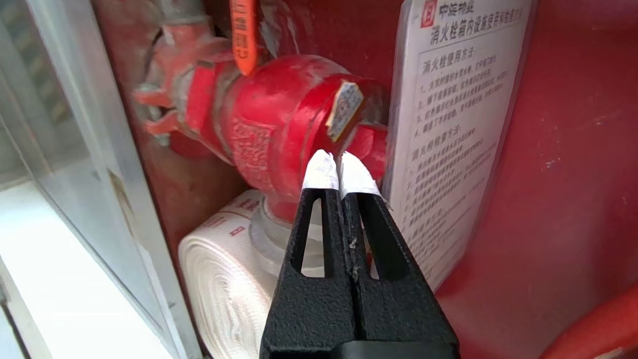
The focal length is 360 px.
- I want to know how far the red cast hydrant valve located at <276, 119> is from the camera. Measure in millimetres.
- 212 mm
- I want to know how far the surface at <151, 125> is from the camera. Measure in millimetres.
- 308 mm
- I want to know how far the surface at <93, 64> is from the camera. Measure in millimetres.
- 281 mm
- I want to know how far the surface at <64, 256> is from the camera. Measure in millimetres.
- 808 mm
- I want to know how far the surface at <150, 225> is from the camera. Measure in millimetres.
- 369 mm
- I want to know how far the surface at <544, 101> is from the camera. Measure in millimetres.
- 215 mm
